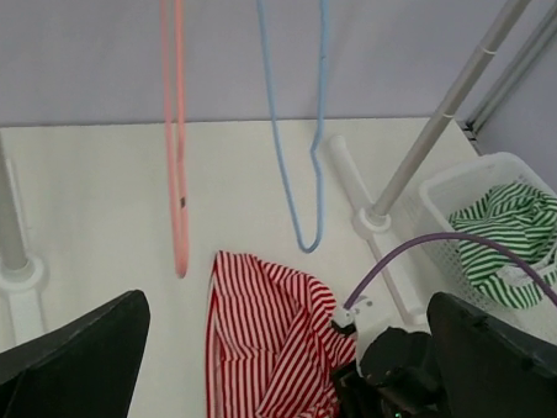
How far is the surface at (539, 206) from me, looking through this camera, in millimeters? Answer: approximately 708 millimeters
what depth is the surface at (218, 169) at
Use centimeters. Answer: approximately 78.8 centimeters
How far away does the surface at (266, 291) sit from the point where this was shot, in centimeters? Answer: approximately 66.0 centimeters
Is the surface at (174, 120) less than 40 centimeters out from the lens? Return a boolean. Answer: false
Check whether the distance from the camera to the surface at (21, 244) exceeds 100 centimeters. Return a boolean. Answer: false
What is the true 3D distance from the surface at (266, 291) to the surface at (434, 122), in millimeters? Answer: approximately 313 millimeters
